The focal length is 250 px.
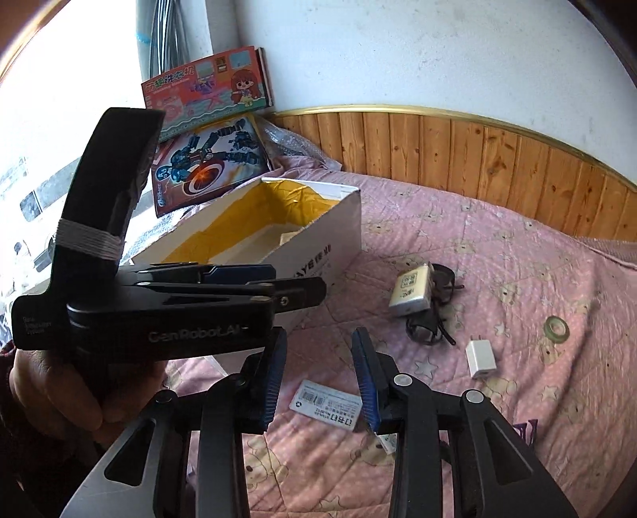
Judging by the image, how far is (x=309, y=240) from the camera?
29.3cm

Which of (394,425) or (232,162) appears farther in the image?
(232,162)

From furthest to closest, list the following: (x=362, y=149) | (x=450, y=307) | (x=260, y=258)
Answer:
(x=362, y=149) → (x=260, y=258) → (x=450, y=307)

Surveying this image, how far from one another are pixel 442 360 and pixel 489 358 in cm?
5.9

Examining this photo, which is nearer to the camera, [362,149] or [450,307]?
[450,307]

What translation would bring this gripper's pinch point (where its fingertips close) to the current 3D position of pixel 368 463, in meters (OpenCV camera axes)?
(0.047, 0.149, 0.047)

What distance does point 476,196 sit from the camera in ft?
1.811

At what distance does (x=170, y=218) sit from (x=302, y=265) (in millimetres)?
616

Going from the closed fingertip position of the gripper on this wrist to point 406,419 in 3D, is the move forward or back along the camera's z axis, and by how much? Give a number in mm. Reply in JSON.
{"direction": "back", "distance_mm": 70}

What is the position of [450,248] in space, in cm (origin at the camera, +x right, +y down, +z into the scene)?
(24.8, -3.9, 41.1)

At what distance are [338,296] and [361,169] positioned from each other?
22.12 inches

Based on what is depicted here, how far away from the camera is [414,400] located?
2.60 inches

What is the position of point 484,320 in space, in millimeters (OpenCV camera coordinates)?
(233, 70, 280)

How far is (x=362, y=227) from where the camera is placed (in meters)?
0.502

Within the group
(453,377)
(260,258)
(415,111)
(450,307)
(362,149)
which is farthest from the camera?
(362,149)

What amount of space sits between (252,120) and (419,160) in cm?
63.5

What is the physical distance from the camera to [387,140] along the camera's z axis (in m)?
0.640

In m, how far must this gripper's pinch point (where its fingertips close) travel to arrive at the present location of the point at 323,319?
0.201

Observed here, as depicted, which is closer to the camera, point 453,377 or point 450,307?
point 453,377

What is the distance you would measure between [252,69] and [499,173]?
36.74 inches

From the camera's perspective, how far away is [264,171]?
77.8 centimetres

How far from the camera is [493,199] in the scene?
0.517 m

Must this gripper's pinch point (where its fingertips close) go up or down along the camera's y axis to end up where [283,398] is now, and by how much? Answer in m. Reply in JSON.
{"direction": "down", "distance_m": 0.105}

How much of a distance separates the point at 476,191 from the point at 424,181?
16.1cm

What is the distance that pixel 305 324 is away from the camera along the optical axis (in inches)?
12.78

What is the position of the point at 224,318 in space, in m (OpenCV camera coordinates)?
(-0.034, 0.017, 0.082)

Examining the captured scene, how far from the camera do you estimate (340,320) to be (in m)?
0.323
